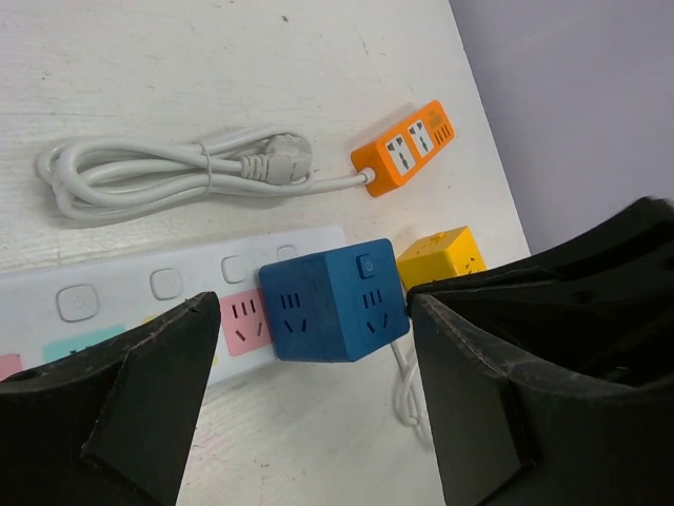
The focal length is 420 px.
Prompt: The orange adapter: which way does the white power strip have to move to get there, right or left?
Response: right

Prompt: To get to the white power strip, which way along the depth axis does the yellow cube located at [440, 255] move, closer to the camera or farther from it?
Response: closer

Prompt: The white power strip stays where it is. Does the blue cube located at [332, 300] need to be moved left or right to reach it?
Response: left

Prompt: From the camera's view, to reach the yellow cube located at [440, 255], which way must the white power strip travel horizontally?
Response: right

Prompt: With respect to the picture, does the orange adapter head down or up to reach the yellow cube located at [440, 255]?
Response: down

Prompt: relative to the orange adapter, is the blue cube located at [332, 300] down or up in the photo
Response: down

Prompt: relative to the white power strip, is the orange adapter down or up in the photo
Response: up

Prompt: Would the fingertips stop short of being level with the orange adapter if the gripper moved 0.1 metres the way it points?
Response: yes

